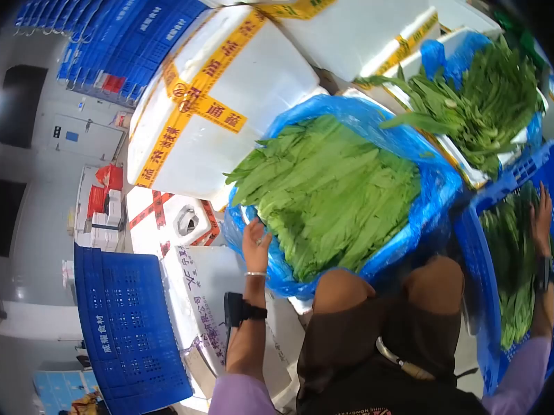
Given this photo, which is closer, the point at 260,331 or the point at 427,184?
the point at 260,331

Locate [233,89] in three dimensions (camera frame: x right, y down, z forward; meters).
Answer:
(-0.108, -0.309, 0.485)

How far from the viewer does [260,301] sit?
0.427 meters

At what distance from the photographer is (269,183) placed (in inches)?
25.67

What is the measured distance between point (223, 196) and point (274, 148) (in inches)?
11.51

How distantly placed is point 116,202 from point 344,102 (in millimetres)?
3334

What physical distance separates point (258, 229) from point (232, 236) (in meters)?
0.253

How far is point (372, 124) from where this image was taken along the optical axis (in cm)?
46.5

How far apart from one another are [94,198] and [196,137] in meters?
4.207

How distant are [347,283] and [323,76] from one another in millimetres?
771

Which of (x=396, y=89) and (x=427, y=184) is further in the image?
(x=396, y=89)

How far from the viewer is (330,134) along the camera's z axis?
555 mm

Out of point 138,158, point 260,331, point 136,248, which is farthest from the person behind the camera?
point 136,248

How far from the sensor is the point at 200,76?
1.353 feet

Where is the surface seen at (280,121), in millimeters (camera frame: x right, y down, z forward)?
(11, -257, 601)

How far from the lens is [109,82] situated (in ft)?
3.381

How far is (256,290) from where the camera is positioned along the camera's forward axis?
0.426 metres

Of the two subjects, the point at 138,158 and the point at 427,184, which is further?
the point at 138,158

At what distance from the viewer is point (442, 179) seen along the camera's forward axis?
1.323ft

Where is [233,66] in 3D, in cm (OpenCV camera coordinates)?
(-9.8, -34.7, 43.2)

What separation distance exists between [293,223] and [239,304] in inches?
12.62

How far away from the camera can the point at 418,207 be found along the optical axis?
43.4cm

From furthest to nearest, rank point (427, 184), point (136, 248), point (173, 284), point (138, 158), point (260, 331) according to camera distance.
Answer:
point (136, 248), point (173, 284), point (138, 158), point (427, 184), point (260, 331)
